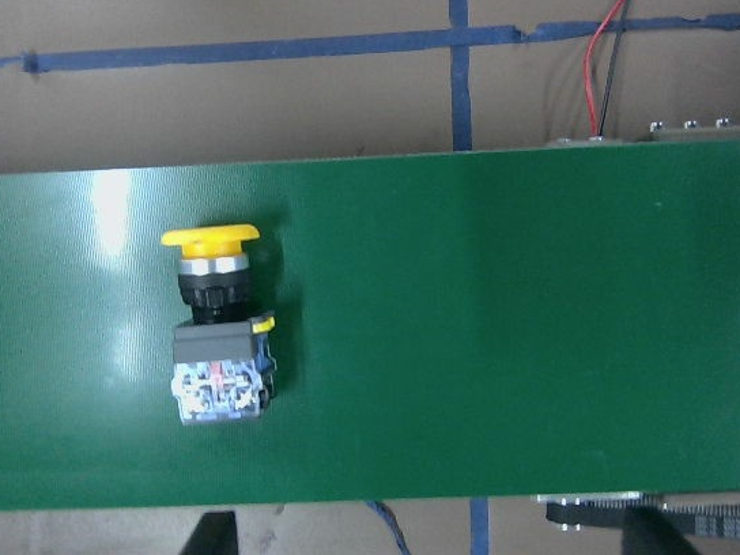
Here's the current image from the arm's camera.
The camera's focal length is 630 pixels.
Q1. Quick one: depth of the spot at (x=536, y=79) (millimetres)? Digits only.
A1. 342

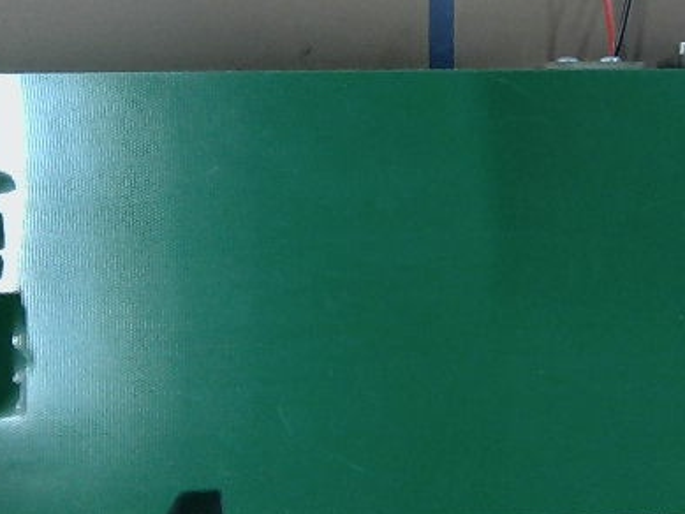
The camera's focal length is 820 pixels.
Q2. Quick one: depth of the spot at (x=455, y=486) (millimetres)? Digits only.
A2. 275

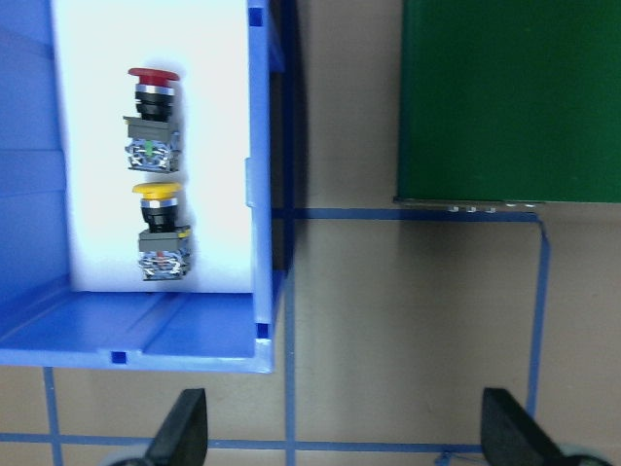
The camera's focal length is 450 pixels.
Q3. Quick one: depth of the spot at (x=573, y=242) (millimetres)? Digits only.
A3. 422

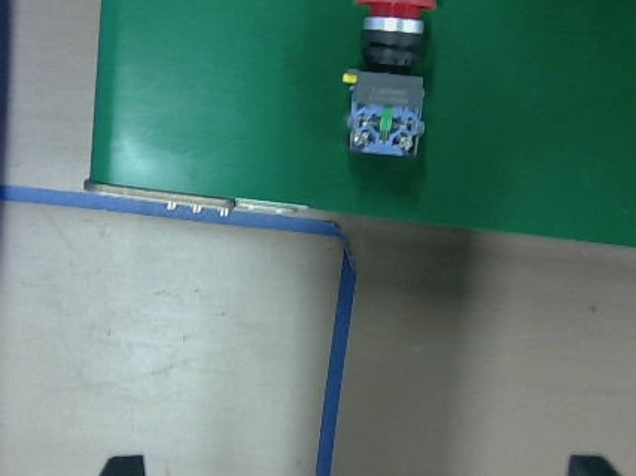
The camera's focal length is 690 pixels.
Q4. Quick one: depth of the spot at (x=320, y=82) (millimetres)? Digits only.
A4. 356

